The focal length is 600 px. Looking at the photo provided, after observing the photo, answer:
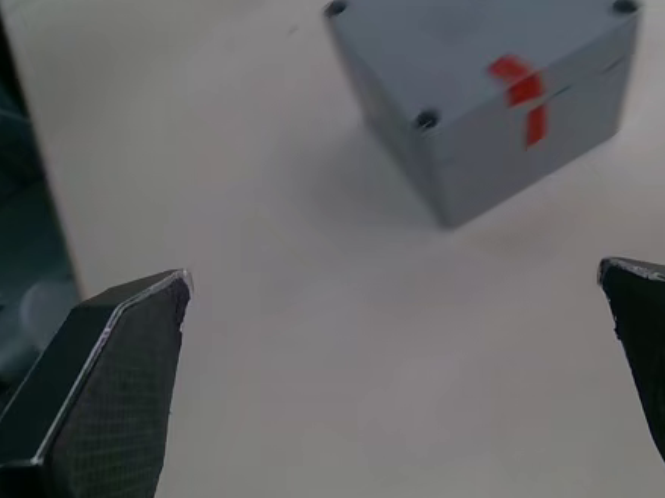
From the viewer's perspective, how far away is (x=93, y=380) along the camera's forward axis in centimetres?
6.7

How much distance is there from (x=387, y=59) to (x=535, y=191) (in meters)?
0.079

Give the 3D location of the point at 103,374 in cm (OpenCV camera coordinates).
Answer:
(-2.6, 1.5, 6.9)

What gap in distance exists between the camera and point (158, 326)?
0.088m

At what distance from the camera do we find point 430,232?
0.764ft

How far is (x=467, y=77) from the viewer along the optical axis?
18.1cm

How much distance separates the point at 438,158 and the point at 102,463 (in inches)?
5.61

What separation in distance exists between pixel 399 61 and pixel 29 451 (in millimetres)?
166

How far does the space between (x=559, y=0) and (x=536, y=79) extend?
0.031 m

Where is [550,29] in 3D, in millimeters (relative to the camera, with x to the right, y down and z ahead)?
(68, -69, 181)

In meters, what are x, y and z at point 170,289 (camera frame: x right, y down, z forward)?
(-0.026, 0.006, 0.095)

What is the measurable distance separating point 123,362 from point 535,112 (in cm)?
15.8

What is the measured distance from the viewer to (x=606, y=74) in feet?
0.624

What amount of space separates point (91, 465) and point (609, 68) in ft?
0.619

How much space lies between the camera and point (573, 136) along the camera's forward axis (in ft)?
0.692

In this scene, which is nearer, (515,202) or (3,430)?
(3,430)

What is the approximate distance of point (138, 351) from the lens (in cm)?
8.0

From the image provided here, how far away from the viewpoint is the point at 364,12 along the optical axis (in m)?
0.209

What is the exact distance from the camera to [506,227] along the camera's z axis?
22.3cm
